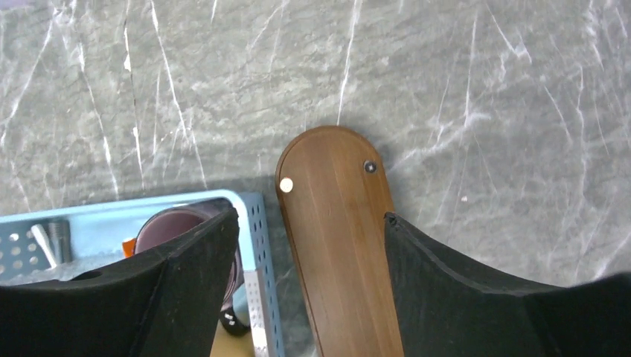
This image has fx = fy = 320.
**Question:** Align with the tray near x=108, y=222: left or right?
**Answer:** Left for the tray near x=108, y=222.

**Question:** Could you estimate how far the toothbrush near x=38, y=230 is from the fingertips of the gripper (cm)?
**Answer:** About 36.7 centimeters straight-line.

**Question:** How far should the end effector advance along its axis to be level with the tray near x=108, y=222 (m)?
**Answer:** The tray near x=108, y=222: 0.112 meters.

